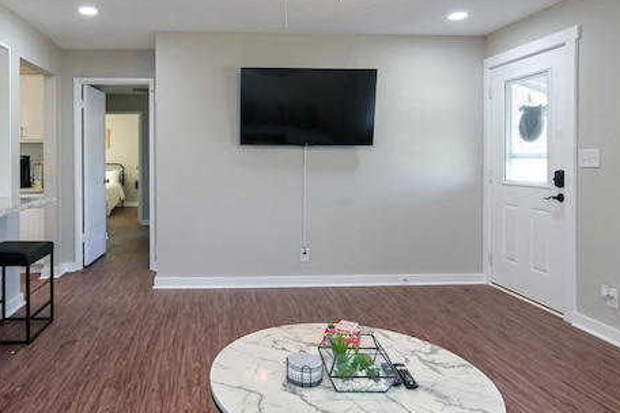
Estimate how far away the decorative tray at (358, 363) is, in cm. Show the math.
Opposite edges: (318, 346), (399, 382)
Physical size ≈ 30.9 cm
Size in the image = √((399 - 318)² + (382 - 346)²) = 89 px
Focal length ≈ 490 px
Depth = focal length · physical size / size in the image = 490 · 30.9 / 89 = 170.1 cm
